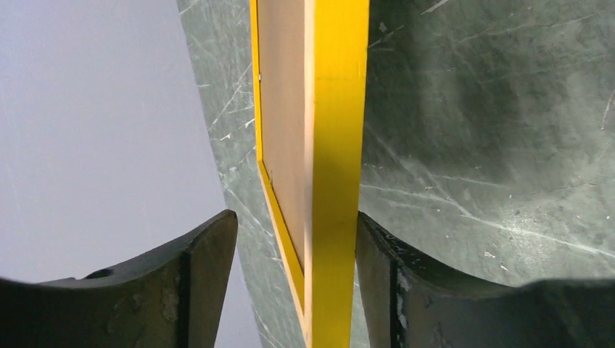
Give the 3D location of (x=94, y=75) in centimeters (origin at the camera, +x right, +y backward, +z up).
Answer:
(-36.4, -53.2, 17.2)

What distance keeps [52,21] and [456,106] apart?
2.058 ft

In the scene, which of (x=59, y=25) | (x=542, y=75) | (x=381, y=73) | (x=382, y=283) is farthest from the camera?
(x=59, y=25)

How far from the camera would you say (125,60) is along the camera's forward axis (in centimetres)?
56.3

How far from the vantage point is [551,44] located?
0.604 feet

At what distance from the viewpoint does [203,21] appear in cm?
54.8

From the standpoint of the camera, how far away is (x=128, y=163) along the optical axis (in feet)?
1.790

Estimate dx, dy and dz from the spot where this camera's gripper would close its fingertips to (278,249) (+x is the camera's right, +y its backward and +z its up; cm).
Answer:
(-3.9, -34.8, -10.0)

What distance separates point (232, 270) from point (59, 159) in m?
0.351

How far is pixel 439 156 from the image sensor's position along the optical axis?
0.834ft

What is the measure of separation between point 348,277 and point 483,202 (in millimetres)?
155

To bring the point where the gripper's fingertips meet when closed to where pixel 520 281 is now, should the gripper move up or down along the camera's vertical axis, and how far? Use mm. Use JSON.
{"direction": "down", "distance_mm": 59}

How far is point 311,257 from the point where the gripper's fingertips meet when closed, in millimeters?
28

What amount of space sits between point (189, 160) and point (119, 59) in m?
0.217

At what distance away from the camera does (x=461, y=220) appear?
250 mm

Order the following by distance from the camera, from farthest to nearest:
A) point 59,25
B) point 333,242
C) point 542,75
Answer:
point 59,25, point 542,75, point 333,242

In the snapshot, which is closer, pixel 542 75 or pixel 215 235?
pixel 215 235

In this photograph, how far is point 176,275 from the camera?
77 mm

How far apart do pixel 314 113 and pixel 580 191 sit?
0.182 meters

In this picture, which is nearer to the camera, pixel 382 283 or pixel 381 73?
pixel 382 283

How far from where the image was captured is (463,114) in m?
0.232

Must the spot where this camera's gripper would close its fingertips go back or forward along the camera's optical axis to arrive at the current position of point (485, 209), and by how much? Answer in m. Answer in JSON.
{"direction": "forward", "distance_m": 0.084}

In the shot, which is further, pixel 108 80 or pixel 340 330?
pixel 108 80

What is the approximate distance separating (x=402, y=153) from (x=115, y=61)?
1.768 ft

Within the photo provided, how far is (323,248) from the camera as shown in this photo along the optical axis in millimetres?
126

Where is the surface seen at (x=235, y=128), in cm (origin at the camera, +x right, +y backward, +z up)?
(-12.2, -53.4, 8.1)

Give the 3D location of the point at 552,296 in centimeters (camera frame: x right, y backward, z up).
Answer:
(2.6, -3.2, -1.3)
